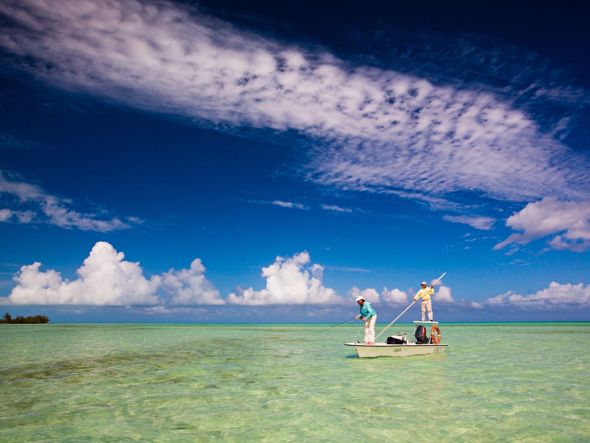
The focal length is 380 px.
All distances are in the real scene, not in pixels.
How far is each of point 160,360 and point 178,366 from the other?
4289 mm

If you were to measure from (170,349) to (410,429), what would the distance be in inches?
1246

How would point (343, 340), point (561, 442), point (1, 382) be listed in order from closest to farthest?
point (561, 442) → point (1, 382) → point (343, 340)

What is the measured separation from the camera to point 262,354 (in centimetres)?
3185

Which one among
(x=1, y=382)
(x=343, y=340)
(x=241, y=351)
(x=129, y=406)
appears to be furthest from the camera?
(x=343, y=340)

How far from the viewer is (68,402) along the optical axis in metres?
14.6

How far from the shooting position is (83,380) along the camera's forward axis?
19263 mm

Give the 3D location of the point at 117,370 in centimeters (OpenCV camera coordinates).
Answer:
(-1038, 876, 2286)

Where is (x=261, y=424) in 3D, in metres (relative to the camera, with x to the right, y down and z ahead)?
(-0.98, 6.11, 11.52)

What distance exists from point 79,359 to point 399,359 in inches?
896

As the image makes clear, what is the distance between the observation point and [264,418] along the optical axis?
12.1 meters

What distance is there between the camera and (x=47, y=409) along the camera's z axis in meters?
13.6

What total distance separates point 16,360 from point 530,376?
3237 cm

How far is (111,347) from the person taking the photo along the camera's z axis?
39416 millimetres

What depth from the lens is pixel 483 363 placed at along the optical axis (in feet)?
75.6

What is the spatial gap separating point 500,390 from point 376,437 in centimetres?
799

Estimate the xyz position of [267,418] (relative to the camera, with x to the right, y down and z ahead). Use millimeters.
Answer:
(-854, 6245, 12138)

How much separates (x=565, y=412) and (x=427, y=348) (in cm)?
1367

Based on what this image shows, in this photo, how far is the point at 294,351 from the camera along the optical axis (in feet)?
113

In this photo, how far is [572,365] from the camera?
2180 cm

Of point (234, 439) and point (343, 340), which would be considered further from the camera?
point (343, 340)

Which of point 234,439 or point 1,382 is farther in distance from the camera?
point 1,382
